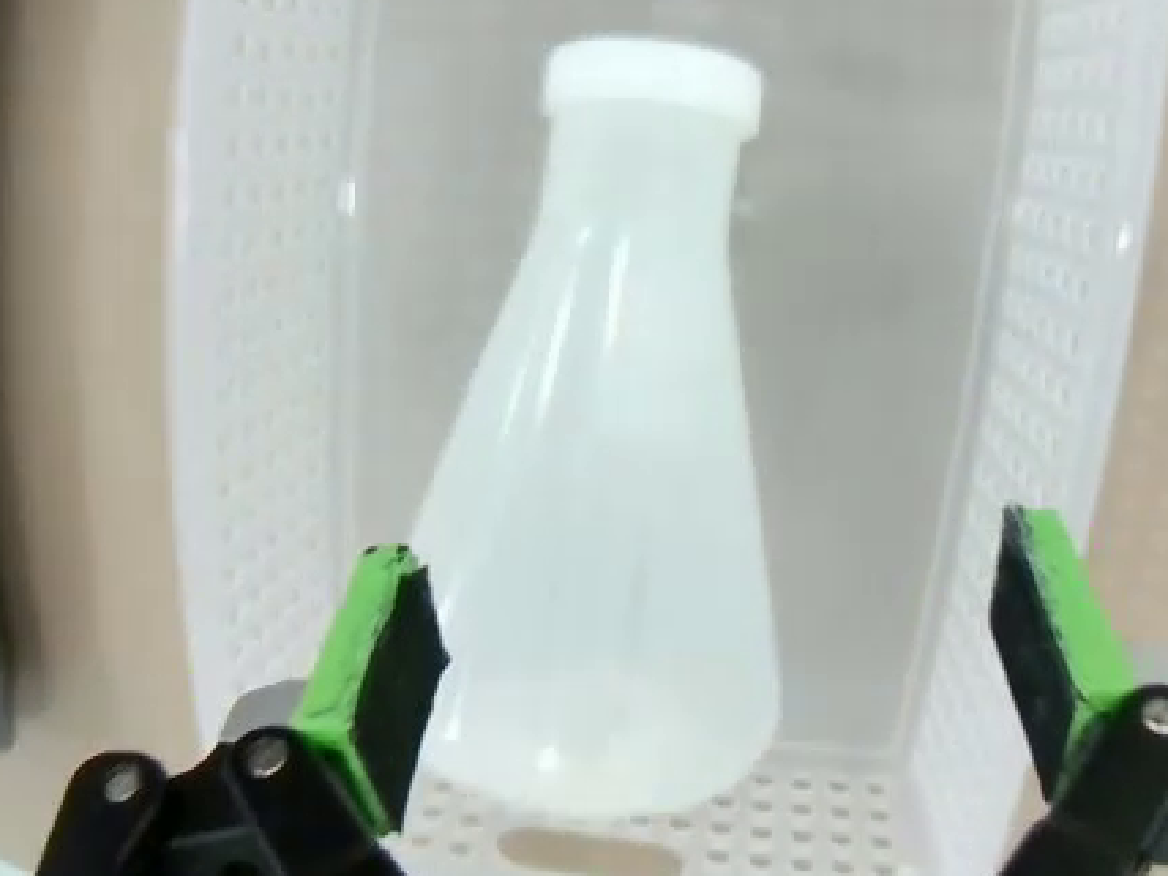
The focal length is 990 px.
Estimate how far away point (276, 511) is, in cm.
26.5
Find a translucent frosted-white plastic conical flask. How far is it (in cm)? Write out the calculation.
Position in the image: (590, 522)
Edge pixels: (450, 432), (745, 422)
Span in pixels = √((745 − 450)² + (432 − 422)²) = 295 px
Actual span ≈ 6.8 cm
Distance = focal length × actual span ÷ span in pixels = 990 × 6.8 ÷ 295 = 22.8 cm
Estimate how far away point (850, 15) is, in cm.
26.0
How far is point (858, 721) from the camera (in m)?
0.301
